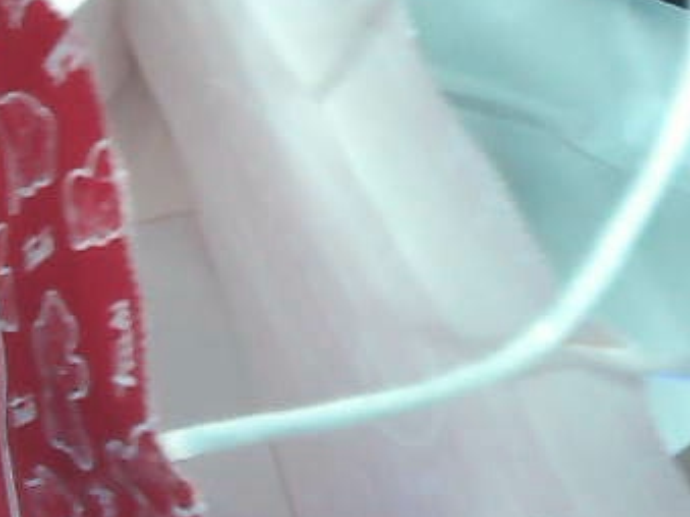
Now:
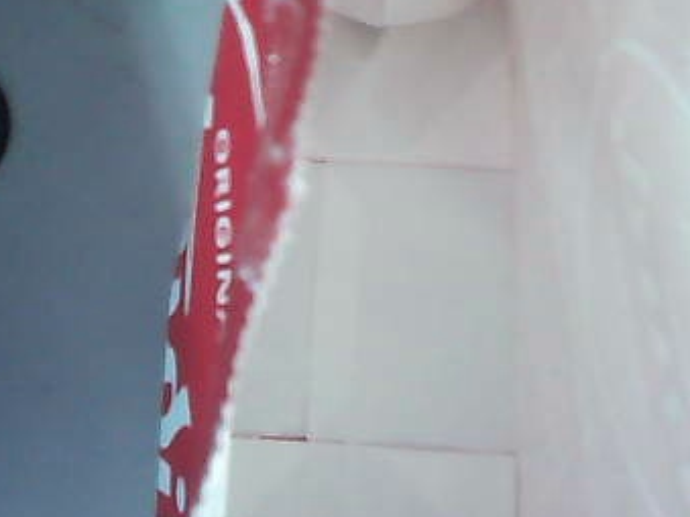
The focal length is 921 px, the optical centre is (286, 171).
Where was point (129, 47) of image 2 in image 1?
out of view
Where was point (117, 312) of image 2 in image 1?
out of view
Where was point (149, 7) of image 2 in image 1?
out of view
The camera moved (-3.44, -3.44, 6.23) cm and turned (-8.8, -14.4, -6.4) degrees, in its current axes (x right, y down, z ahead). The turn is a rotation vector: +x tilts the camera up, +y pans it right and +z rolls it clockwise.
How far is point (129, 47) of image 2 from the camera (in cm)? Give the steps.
In image 1: out of view, so can't triangulate
Depth by eye ≈ 34.2 cm
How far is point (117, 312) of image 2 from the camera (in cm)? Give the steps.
In image 1: out of view, so can't triangulate
Depth by eye ≈ 32.6 cm
